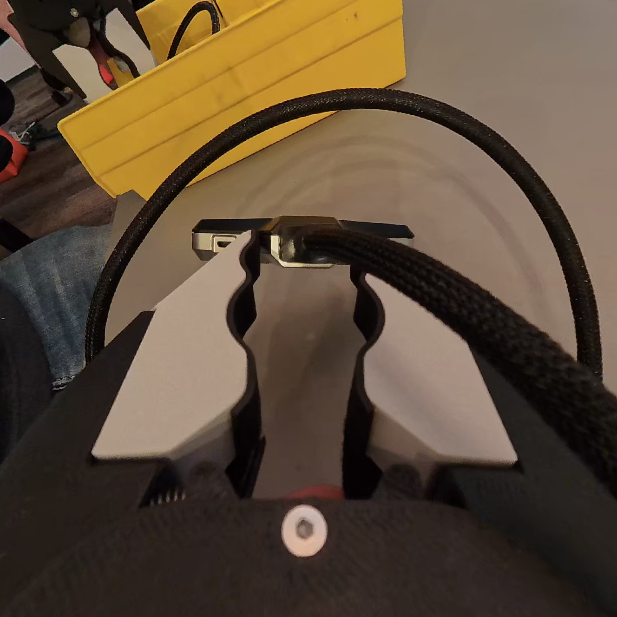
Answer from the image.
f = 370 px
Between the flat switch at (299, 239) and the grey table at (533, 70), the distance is 26.4 centimetres.
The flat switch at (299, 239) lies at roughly 13.3 centimetres from the camera.
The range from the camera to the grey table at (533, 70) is 26.5 centimetres.
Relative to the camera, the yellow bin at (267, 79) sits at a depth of 28.0 centimetres.
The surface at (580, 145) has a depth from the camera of 21.8 centimetres.
